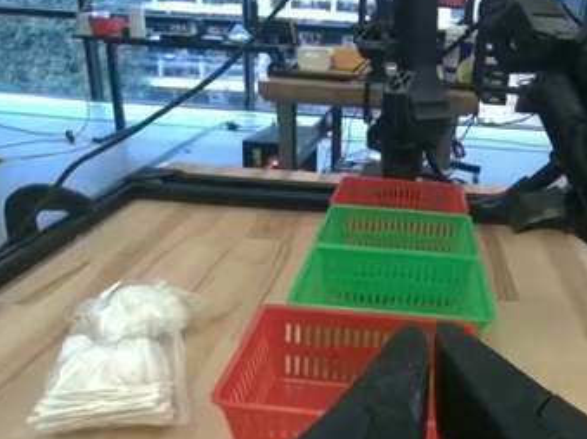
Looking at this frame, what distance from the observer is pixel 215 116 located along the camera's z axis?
4501 mm

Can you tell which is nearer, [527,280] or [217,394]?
[217,394]

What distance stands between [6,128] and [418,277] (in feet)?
14.939

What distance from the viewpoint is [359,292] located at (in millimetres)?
511

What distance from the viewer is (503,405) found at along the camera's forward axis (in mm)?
66

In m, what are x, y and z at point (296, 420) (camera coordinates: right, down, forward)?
(0.003, 0.108, 0.299)

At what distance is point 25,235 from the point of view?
68.9 cm

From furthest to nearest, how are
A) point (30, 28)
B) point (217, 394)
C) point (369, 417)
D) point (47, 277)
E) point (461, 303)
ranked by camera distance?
point (30, 28) > point (47, 277) > point (461, 303) > point (217, 394) > point (369, 417)

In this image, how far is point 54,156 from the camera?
162.03 inches

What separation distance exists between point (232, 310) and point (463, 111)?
161.7 centimetres

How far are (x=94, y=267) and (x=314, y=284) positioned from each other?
249 mm

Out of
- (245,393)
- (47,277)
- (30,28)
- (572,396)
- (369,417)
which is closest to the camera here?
(369,417)

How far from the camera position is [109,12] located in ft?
14.008

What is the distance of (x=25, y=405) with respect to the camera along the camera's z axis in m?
0.402

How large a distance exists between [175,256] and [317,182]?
0.966 ft

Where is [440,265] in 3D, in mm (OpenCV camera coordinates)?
(131, 41, 485)

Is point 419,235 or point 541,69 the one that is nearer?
point 541,69

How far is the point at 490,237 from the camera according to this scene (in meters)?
0.677

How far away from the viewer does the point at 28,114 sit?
15.461 feet

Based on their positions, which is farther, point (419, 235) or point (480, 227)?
point (480, 227)

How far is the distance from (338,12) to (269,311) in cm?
363.1

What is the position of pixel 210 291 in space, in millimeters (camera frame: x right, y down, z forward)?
(-77, 70, 556)

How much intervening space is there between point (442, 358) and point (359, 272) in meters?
0.421
